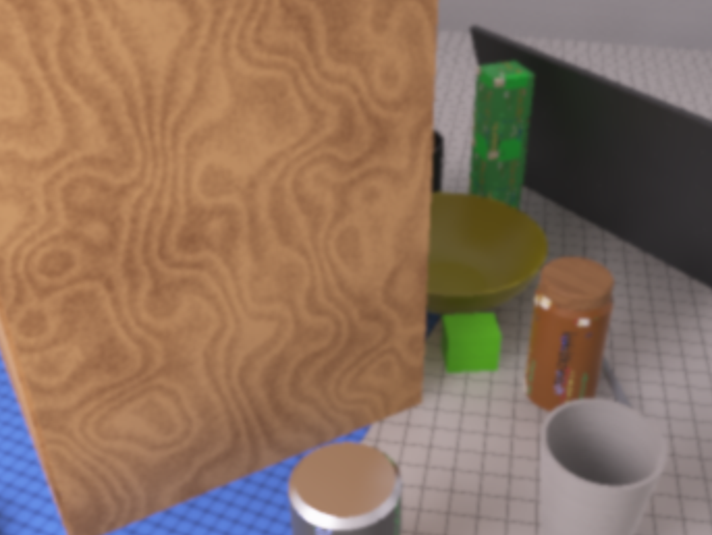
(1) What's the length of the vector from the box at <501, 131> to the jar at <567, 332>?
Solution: Approximately 28.9 cm.
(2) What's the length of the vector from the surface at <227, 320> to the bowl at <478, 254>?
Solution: Approximately 38.6 cm.
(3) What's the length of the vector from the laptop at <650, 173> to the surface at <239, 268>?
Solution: Approximately 45.3 cm.
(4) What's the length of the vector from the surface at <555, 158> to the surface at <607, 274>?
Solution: Approximately 31.0 cm.
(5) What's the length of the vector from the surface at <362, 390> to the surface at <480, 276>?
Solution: Approximately 24.4 cm.
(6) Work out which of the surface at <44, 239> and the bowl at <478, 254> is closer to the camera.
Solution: The surface at <44, 239>, it seems.
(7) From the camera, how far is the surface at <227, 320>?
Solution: Maybe 58.3 cm.
